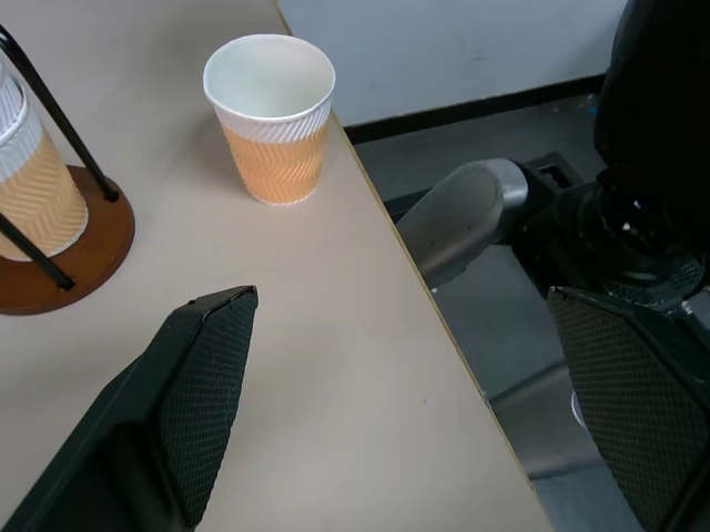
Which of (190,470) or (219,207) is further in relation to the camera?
(219,207)

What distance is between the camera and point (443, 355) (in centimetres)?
26.9

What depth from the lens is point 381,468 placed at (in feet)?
0.78

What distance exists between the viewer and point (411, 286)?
0.29 metres

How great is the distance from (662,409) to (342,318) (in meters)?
0.21

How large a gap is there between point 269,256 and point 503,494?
197 millimetres

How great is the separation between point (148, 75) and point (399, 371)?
0.31 metres

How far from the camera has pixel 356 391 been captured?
0.25 m

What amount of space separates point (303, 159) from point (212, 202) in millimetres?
82

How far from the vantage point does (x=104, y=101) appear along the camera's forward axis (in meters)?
0.33

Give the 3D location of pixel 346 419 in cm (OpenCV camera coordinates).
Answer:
(-0.5, 8.5, 24.6)

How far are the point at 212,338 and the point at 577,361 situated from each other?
7.5 cm

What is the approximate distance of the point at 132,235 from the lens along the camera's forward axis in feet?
0.93

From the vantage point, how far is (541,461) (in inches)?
16.48

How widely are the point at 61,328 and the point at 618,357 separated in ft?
0.92

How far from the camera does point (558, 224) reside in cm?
40.9

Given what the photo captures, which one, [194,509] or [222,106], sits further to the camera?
[222,106]

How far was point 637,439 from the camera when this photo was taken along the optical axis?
7.2cm

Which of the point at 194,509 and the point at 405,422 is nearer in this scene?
the point at 194,509

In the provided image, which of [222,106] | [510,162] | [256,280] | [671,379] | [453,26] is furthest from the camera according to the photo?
[453,26]

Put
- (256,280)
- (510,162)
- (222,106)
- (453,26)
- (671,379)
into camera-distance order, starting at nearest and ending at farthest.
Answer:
(671,379), (222,106), (256,280), (510,162), (453,26)

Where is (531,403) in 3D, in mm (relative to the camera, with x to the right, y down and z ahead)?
(160, 124, 396)

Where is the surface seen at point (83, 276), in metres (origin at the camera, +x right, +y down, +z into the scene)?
(-0.164, 0.005, 0.260)
